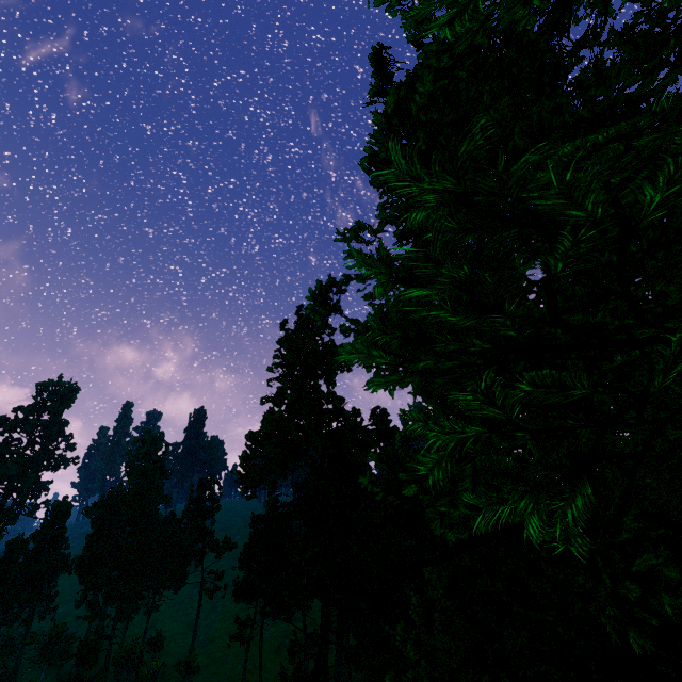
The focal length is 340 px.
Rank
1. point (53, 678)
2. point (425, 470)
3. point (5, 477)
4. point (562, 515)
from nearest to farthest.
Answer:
point (562, 515) < point (425, 470) < point (53, 678) < point (5, 477)

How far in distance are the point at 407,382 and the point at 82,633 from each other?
107183 millimetres

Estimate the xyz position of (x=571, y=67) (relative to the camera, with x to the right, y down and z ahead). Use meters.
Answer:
(8.00, -9.48, 11.83)

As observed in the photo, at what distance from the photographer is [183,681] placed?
178 feet

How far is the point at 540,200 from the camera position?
1.62 metres

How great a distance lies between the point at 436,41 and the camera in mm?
9406

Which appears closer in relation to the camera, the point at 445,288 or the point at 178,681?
the point at 445,288

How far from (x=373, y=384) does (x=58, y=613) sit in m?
119

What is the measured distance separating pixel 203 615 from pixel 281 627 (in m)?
20.2

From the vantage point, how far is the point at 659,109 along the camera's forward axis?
2576mm

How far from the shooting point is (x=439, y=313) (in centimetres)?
207

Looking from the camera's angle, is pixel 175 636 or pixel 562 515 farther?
pixel 175 636

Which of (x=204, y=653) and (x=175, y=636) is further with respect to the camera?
(x=175, y=636)

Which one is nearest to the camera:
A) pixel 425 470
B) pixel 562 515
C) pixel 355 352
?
pixel 562 515

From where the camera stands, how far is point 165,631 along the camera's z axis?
230 feet

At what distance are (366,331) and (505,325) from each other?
510 cm

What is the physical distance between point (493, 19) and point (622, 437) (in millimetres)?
6123

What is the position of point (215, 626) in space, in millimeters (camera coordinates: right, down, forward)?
(-25588, 58254, 69688)

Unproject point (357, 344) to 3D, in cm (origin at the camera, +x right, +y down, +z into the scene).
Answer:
(12, 3, 249)

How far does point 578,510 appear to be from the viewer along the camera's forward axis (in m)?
1.75

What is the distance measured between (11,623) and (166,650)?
2580 cm

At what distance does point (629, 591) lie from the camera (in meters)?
3.93

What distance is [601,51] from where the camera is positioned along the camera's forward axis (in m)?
16.1
